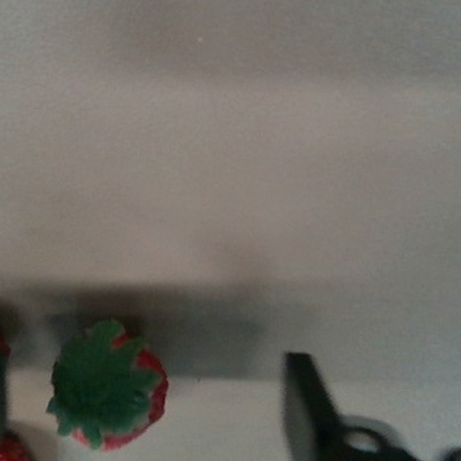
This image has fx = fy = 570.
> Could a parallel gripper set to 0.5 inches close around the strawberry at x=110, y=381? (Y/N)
N.
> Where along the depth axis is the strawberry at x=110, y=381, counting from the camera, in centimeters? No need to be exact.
~15 centimeters.
